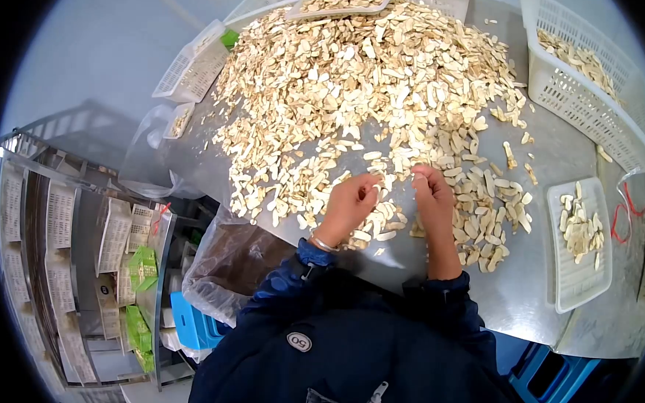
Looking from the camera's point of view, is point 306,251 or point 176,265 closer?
point 306,251

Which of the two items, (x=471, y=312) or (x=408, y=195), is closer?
(x=471, y=312)

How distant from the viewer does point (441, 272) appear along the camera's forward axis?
0.31 m

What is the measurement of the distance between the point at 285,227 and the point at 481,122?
0.53 metres

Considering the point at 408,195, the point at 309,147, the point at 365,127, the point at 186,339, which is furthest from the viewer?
the point at 186,339

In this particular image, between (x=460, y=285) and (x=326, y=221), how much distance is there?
251 millimetres

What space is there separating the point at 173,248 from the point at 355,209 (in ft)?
6.35

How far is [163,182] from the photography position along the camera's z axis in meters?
1.38

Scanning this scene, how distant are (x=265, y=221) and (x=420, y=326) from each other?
44.4 centimetres

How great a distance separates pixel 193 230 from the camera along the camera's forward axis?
194.0 cm

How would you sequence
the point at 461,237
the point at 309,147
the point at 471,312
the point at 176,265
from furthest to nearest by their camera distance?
the point at 176,265, the point at 309,147, the point at 461,237, the point at 471,312

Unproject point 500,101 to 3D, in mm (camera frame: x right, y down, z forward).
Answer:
(426, -249, 378)

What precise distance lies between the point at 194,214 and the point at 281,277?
7.338ft

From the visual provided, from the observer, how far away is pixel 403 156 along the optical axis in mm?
446

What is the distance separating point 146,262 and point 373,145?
4.575 feet

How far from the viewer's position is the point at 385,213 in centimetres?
43.8

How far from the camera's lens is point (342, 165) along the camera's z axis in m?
0.51

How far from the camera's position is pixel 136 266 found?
1158 mm

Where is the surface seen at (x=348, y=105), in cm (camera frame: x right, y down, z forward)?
(6.4, -24.4, 53.3)

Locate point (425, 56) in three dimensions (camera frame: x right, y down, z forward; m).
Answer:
(0.219, -0.318, 0.375)

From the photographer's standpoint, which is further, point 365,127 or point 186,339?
point 186,339

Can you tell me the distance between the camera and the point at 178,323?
1.09 meters

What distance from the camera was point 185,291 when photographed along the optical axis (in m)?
0.68
